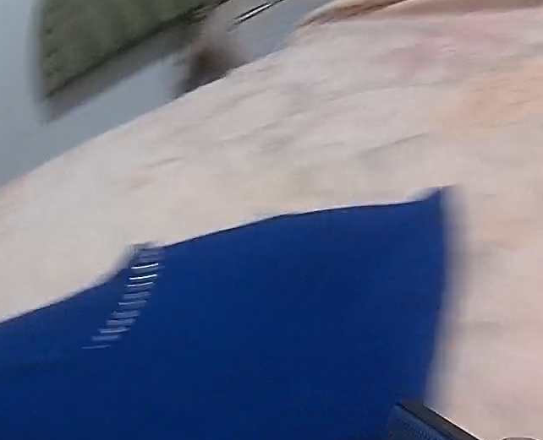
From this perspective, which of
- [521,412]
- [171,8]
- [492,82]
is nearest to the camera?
[521,412]

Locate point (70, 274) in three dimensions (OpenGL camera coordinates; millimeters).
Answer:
(-144, -38, -437)

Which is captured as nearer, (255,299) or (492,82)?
(255,299)

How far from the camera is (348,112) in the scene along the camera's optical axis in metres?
0.455

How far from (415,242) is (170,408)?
127mm

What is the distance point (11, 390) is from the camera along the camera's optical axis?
31.6 centimetres

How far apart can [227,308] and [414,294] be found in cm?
9.3

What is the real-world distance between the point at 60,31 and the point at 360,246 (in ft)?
4.092

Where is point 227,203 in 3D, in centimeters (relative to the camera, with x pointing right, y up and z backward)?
(-2.9, 1.1, -41.9)

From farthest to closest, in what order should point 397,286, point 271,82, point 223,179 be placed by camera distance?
point 271,82 > point 223,179 > point 397,286

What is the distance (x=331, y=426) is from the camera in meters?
0.204

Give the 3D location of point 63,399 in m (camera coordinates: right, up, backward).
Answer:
(-0.102, -0.088, -0.289)

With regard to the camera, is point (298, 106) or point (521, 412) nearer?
point (521, 412)

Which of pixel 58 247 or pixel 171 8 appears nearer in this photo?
pixel 58 247

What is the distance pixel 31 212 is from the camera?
596 millimetres

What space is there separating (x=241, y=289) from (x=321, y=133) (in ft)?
0.587

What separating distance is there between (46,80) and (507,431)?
1372 millimetres

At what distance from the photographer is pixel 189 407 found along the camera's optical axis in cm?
24.7

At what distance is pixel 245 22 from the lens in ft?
3.538

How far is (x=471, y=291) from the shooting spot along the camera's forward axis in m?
0.252

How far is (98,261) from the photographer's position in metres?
0.430

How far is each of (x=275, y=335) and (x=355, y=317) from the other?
0.118 feet

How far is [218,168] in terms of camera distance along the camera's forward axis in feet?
1.561
